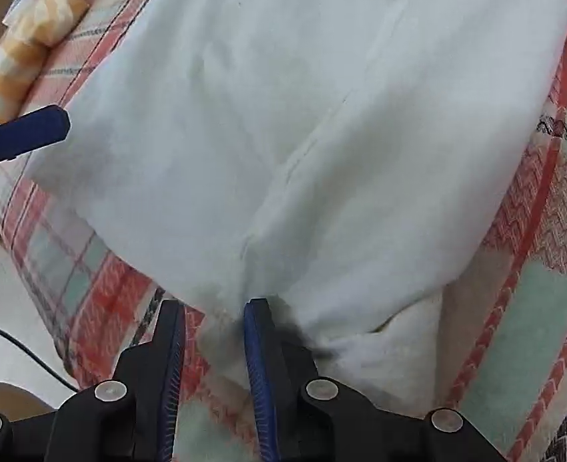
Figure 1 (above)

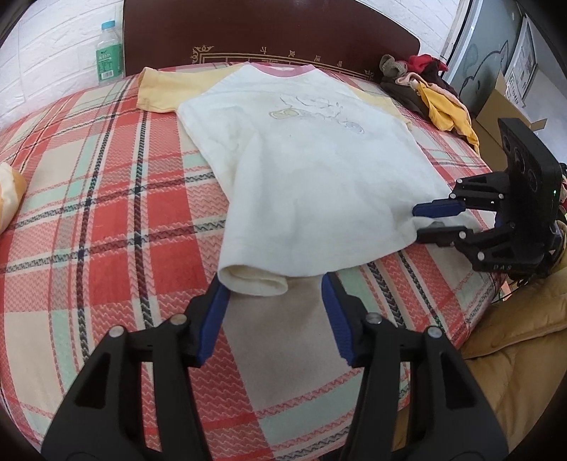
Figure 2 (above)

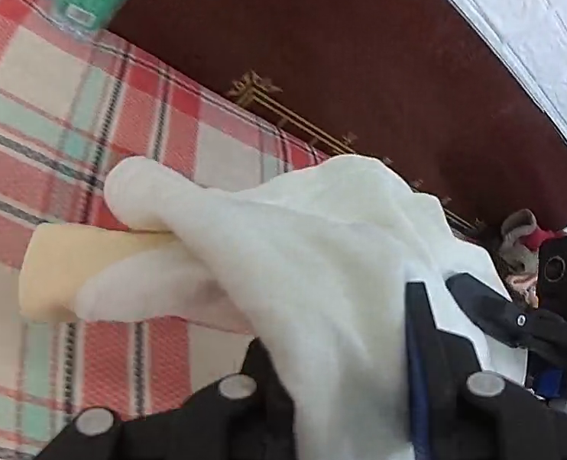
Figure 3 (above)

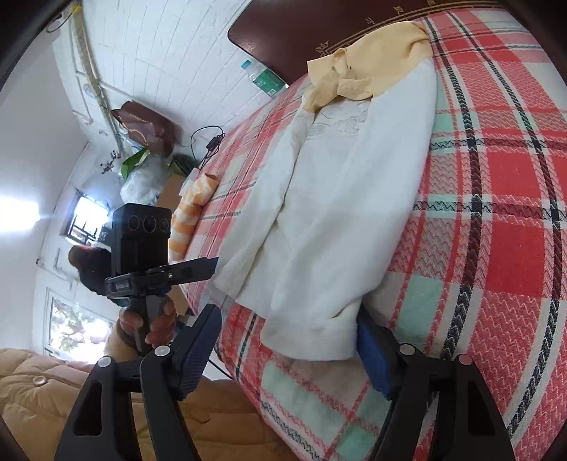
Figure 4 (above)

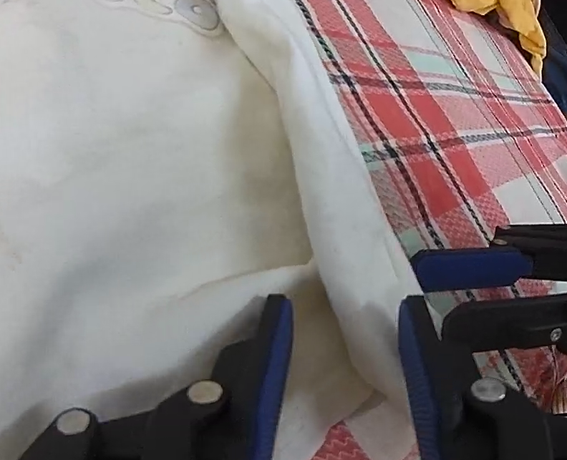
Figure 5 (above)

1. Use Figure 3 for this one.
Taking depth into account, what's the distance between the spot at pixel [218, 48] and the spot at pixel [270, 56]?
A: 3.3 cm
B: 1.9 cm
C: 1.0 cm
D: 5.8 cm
D
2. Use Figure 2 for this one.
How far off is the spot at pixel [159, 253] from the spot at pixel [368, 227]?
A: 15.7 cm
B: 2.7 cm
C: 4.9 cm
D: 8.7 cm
A
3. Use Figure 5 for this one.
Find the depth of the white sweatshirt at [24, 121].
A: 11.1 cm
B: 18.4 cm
A
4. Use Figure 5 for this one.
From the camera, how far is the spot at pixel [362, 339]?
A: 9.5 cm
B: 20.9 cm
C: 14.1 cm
C
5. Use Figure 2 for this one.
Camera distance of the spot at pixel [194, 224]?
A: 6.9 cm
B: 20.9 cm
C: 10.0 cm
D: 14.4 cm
D
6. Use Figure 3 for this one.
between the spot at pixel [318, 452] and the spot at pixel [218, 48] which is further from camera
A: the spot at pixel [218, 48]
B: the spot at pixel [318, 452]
A
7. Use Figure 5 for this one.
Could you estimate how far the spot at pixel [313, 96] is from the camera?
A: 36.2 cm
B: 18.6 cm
B
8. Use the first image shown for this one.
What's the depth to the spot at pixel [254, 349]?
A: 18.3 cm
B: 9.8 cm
B
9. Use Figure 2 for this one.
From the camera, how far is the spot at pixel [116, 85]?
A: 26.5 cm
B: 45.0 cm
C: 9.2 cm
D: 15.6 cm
A
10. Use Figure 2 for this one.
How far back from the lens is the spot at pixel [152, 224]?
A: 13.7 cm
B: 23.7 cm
A
